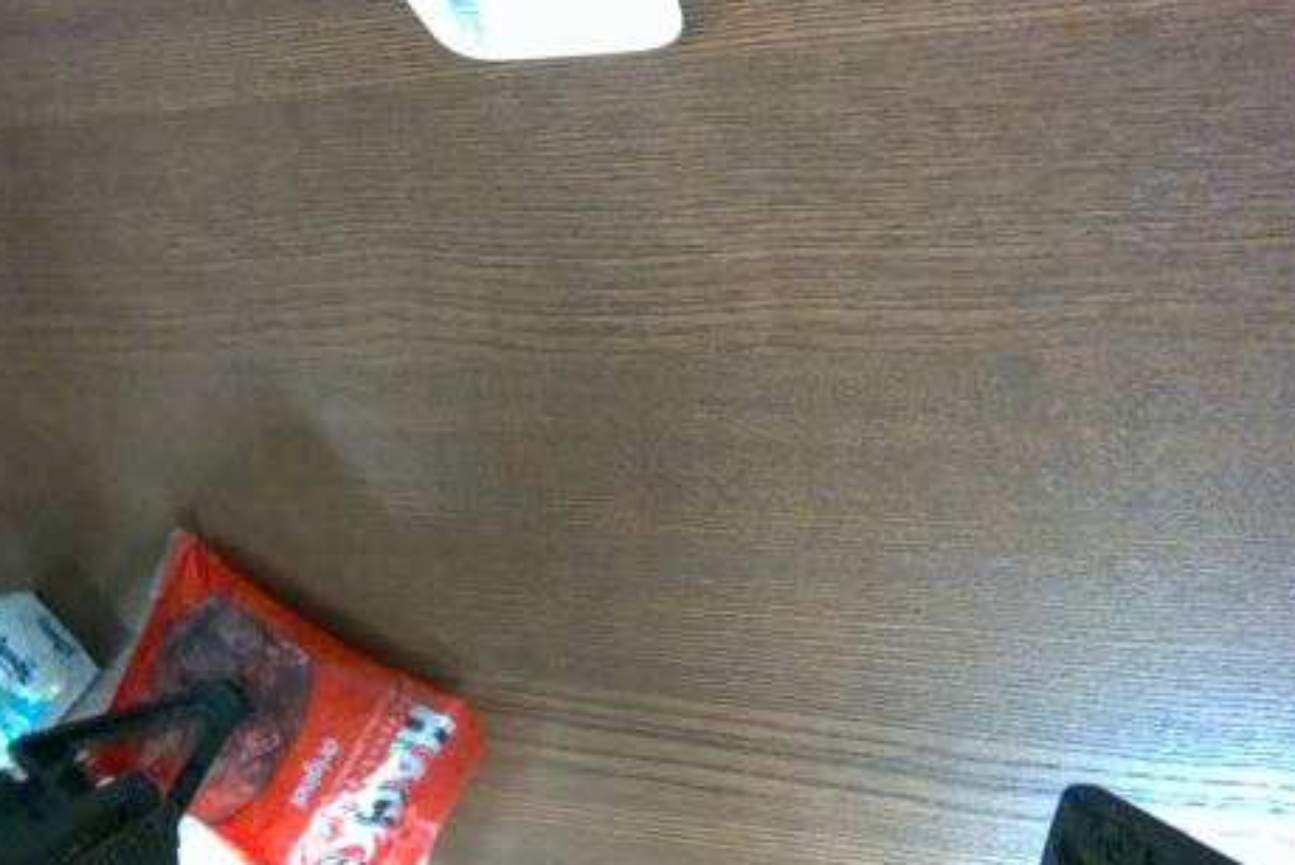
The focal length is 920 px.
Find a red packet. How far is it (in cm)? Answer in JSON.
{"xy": [353, 748], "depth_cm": 36.7}
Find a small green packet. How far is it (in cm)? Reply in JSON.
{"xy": [23, 669], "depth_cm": 40.8}
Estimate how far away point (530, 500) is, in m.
0.361
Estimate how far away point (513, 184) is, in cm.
34.6
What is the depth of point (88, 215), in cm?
39.7
